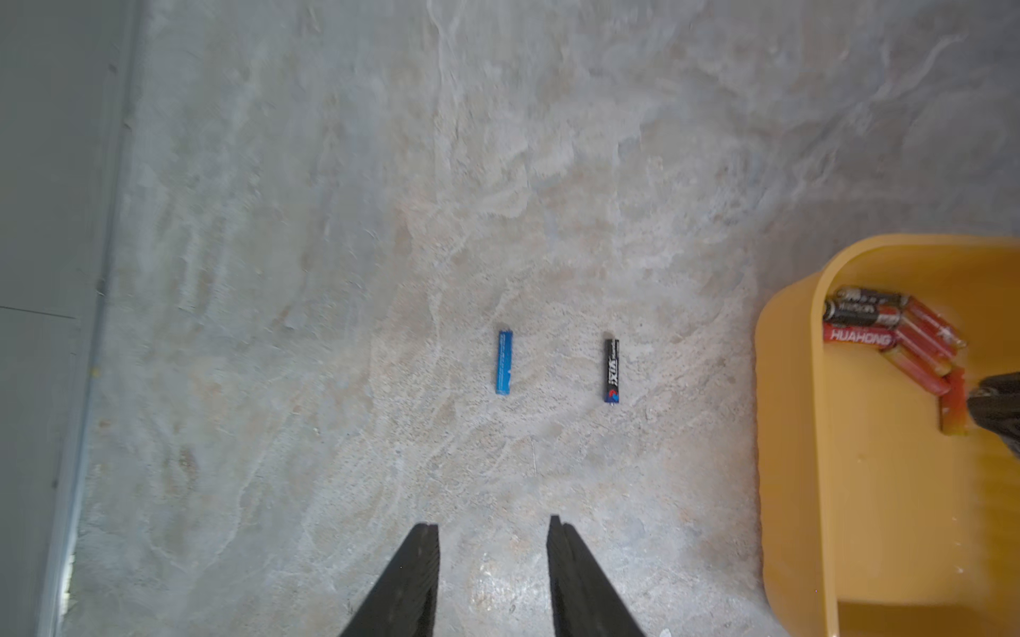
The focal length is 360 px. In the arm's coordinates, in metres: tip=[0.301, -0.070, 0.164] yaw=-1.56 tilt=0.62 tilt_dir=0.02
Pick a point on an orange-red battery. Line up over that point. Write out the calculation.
Orange-red battery: at (898, 354)
Going straight down, the gripper lands at: (499, 443)
Error right in the image ≈ 0.271 m
Error up in the image ≈ 0.056 m
Image right, in the arm's axes = (cos(yaw), sin(yaw)) = (cos(-1.56), sin(-1.56)) = (0.011, -1.000)
Image up, in the arm's axes = (-sin(yaw), cos(yaw)) = (1.000, 0.011)
Move = error right × image right + error up × image up = 0.271 × (0.011, -1.000) + 0.056 × (1.000, 0.011) = (0.059, -0.270) m
Goal = tip + move = (0.301, -0.070) + (0.059, -0.270) = (0.360, -0.340) m
Length of the move = √(0.059² + (-0.270)²) = 0.276 m
Lined up to begin with (within 0.02 m)? 0.276 ≥ 0.02, so no
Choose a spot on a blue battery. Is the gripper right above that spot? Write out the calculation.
Blue battery: at (504, 335)
Going straight down, the gripper lands at: (499, 443)
Error right in the image ≈ 0.004 m
Error up in the image ≈ 0.069 m
Image right, in the arm's axes = (cos(yaw), sin(yaw)) = (cos(-1.56), sin(-1.56)) = (0.011, -1.000)
Image up, in the arm's axes = (-sin(yaw), cos(yaw)) = (1.000, 0.011)
Move = error right × image right + error up × image up = 0.004 × (0.011, -1.000) + 0.069 × (1.000, 0.011) = (0.069, -0.003) m
Goal = tip + move = (0.301, -0.070) + (0.069, -0.003) = (0.370, -0.073) m
Length of the move = √(0.069² + (-0.003)²) = 0.069 m
Lined up (within 0.02 m)? 0.069 ≥ 0.02, so no
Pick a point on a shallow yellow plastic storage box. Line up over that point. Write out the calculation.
Shallow yellow plastic storage box: at (890, 502)
Going straight down, the gripper lands at: (499, 443)
Error right in the image ≈ 0.259 m
Error up in the image ≈ -0.035 m
Image right, in the arm's axes = (cos(yaw), sin(yaw)) = (cos(-1.56), sin(-1.56)) = (0.011, -1.000)
Image up, in the arm's axes = (-sin(yaw), cos(yaw)) = (1.000, 0.011)
Move = error right × image right + error up × image up = 0.259 × (0.011, -1.000) + (-0.035) × (1.000, 0.011) = (-0.032, -0.259) m
Goal = tip + move = (0.301, -0.070) + (-0.032, -0.259) = (0.269, -0.329) m
Length of the move = √((-0.032)² + (-0.259)²) = 0.261 m
Lined up to begin with (within 0.02 m)? 0.261 ≥ 0.02, so no
